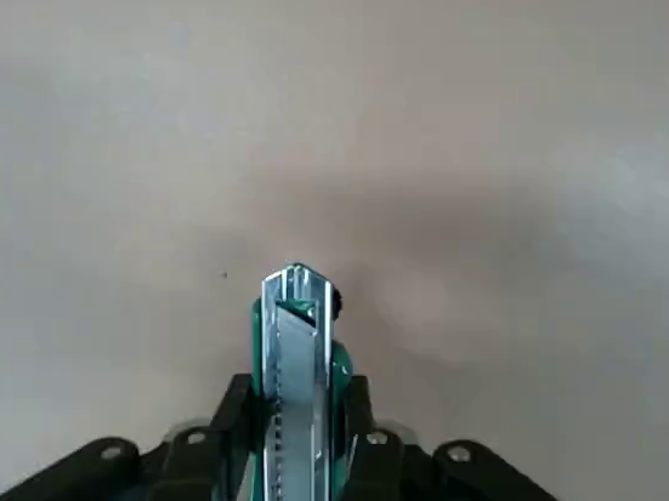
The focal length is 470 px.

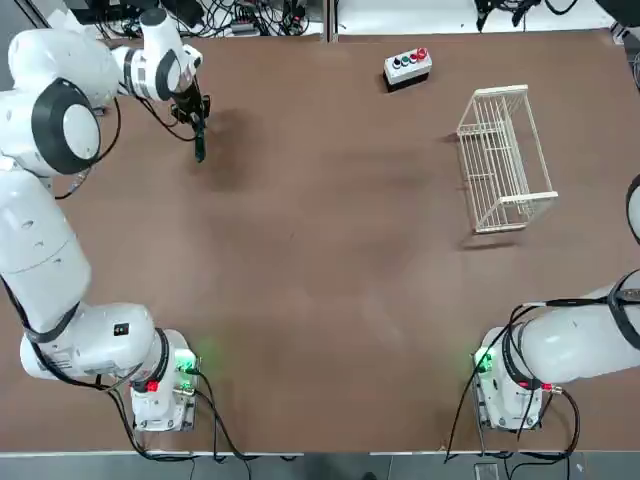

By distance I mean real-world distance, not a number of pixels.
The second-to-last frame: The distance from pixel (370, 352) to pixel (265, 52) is 129 mm.
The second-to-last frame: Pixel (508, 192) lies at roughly 187 mm from the camera.
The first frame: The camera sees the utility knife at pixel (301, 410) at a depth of 142 mm.
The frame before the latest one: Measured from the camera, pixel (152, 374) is 205 mm away.
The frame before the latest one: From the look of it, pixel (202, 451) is 103 mm from the camera.
